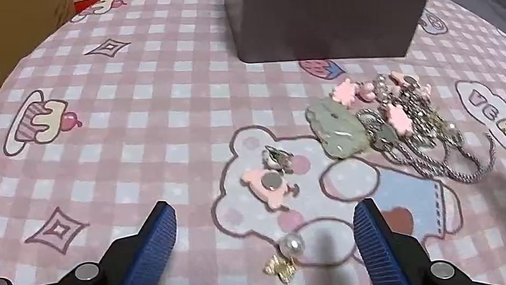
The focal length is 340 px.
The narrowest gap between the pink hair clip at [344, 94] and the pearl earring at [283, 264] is 92 mm.
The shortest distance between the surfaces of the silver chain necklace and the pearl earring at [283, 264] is 75 mm.
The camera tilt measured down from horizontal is 51°.
